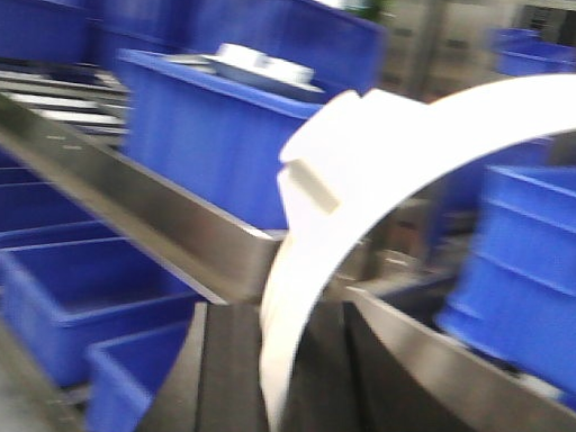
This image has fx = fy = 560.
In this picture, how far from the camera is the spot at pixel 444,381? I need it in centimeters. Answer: 50.5
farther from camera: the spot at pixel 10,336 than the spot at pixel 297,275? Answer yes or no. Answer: yes
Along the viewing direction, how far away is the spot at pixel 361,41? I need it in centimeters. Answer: 144.3
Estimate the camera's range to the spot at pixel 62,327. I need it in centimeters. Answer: 107.5
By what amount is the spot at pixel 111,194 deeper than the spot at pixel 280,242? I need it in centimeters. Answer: 21.5
